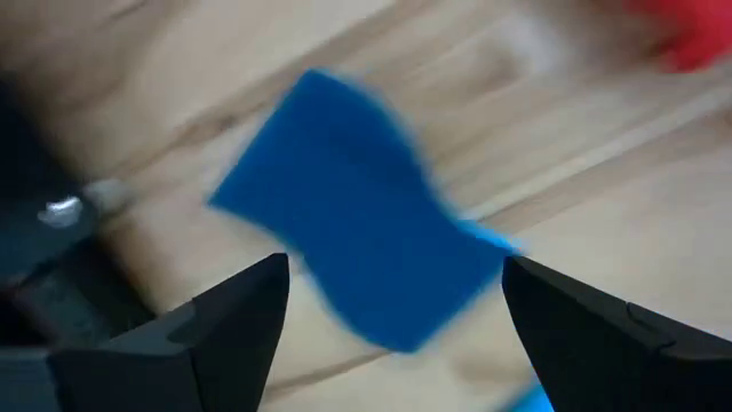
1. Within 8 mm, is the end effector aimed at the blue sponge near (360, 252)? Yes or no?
No
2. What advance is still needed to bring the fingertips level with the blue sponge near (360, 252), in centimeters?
The approach-axis offset between the TCP and the blue sponge near (360, 252) is 4.2 cm.
